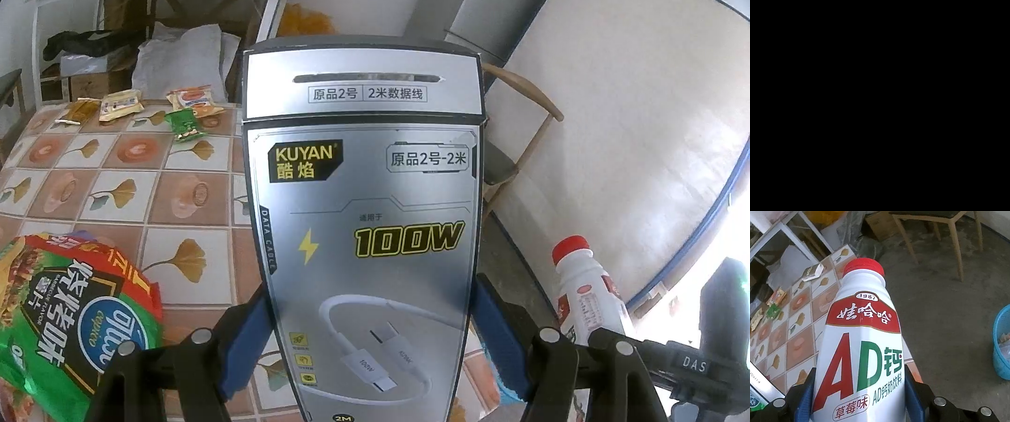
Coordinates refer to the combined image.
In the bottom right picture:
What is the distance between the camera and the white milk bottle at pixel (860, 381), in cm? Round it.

8

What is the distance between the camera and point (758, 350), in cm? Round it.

46

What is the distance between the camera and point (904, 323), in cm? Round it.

86

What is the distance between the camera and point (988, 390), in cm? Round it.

51

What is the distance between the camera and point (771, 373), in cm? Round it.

36

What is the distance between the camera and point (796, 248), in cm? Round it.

139

